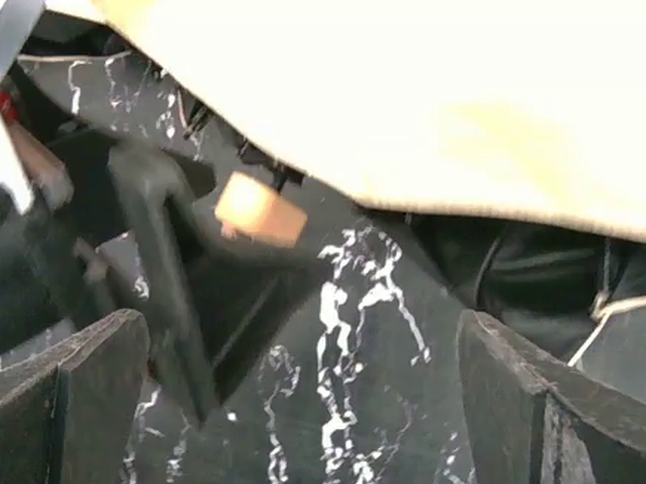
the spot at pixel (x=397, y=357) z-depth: 14.6 in
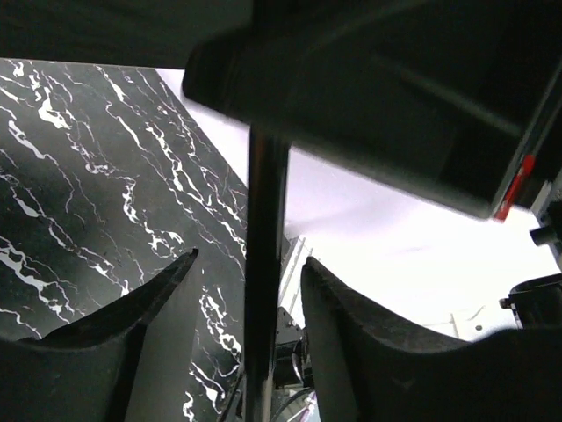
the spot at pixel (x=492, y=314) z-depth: 27.1 in
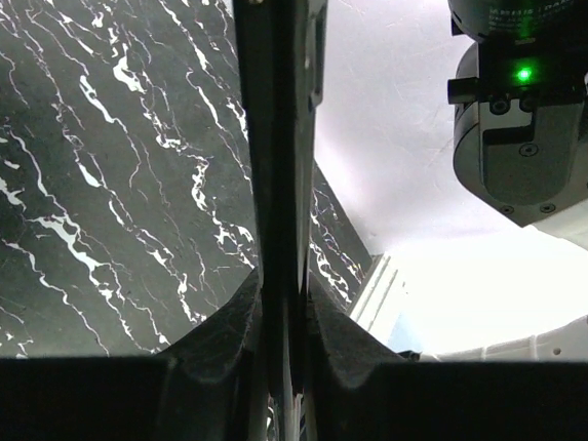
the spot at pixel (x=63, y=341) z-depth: 13.9 in
